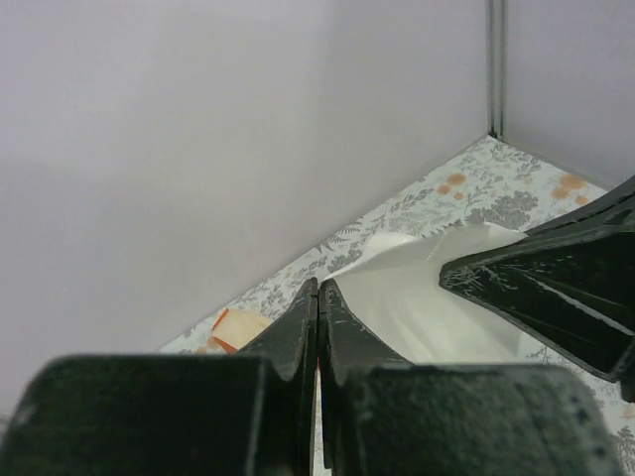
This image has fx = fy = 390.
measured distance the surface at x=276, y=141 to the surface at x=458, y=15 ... 42.6 cm
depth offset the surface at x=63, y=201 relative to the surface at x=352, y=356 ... 49.3 cm
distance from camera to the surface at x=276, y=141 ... 68.9 cm
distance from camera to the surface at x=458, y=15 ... 73.2 cm
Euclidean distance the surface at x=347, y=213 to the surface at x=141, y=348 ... 51.3 cm
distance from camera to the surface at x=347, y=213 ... 86.3 cm
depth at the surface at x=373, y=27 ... 66.3 cm
